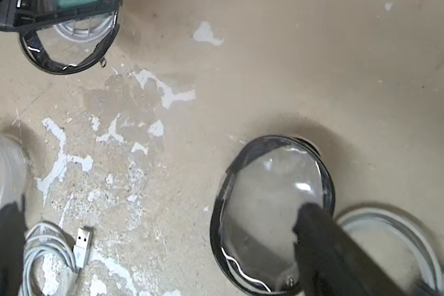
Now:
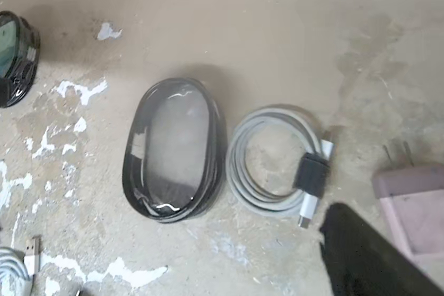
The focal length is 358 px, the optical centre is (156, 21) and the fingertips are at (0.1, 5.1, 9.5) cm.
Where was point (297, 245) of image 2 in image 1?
out of view
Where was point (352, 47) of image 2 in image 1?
out of view
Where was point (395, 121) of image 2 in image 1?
out of view
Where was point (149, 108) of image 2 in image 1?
[252, 154]
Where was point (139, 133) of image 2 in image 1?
[232, 174]
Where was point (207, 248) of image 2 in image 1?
out of view
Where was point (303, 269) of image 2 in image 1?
out of view
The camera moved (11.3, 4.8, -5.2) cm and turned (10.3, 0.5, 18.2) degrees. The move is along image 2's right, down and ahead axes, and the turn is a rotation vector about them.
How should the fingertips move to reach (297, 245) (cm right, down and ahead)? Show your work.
Match in image 1: out of view, so can't triangulate
Depth ≈ 25.1 cm
Right of the camera ≈ 9.9 cm
Down from the camera ≈ 14.7 cm
From the fingertips = (right, down, depth) - fingertips = (9.9, 14.7, 25.1) - (0.1, 5.1, 9.5) = (9.8, 9.6, 15.6) cm
Is that point where the fingertips would close? no
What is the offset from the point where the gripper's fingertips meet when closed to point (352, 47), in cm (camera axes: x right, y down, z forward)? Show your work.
Match in image 1: out of view, so can't triangulate
Depth ≈ 29.2 cm
Right of the camera = (x - centre x) * depth / focal length = (352 - 156) * 29.2 / 358 = 16.0 cm
Down from the camera = (y - centre y) * depth / focal length = (47 - 21) * 29.2 / 358 = 2.1 cm
From the fingertips = (right, down, depth) - fingertips = (16.0, 2.1, 29.2) - (0.1, 5.1, 9.5) = (15.9, -3.0, 19.7) cm
Is that point where the fingertips would close? no
